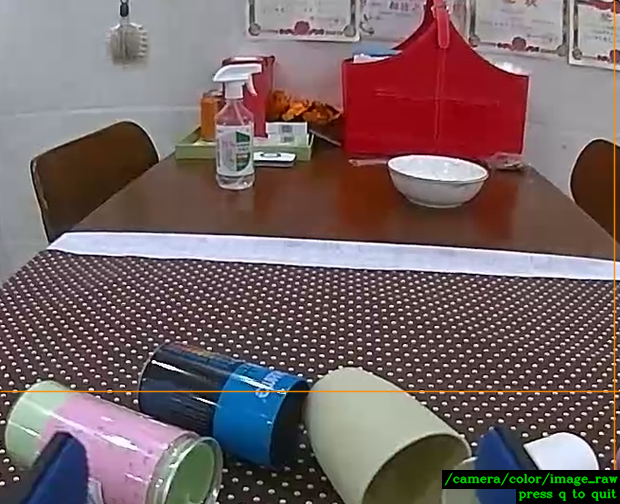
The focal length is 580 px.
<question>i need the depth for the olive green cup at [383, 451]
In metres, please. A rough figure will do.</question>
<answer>About 0.31 m</answer>
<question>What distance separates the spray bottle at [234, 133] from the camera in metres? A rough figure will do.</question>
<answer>About 0.98 m</answer>
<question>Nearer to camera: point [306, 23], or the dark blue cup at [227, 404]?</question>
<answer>The dark blue cup at [227, 404]</answer>
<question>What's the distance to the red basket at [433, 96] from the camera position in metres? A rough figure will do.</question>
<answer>About 1.23 m</answer>
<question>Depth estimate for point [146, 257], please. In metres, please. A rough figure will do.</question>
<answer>About 0.72 m</answer>
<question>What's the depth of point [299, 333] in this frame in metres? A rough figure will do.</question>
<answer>About 0.56 m</answer>
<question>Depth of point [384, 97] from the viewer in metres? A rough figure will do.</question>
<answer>About 1.24 m</answer>
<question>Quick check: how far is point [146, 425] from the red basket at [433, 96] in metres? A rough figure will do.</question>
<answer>About 1.07 m</answer>
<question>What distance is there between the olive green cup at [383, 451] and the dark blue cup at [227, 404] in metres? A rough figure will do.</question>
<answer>About 0.11 m</answer>
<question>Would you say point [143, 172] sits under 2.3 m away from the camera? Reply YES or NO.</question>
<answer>YES</answer>
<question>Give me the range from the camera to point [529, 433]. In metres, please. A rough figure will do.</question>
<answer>About 0.42 m</answer>
